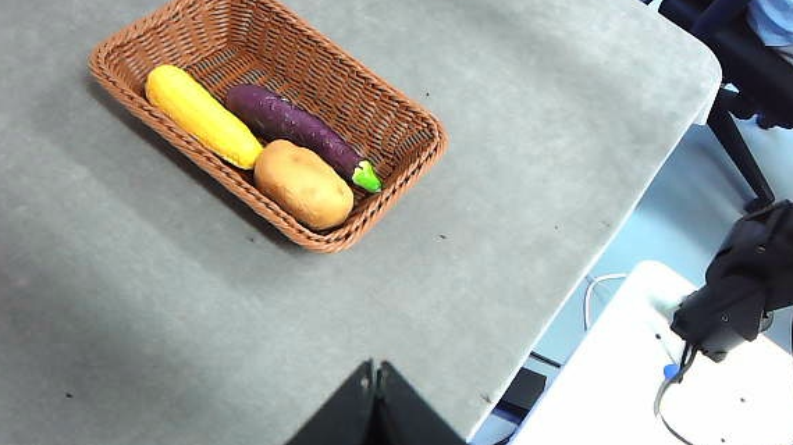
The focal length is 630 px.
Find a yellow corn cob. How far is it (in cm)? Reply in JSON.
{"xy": [201, 113], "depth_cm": 56.2}
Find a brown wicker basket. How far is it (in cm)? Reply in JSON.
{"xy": [399, 116], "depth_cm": 60.8}
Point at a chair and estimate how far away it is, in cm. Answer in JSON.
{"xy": [740, 18], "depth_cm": 140.5}
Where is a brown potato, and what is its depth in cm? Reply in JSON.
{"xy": [305, 184], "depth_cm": 54.5}
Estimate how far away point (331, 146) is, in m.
0.576
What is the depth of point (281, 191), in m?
0.547
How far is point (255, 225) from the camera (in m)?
0.576
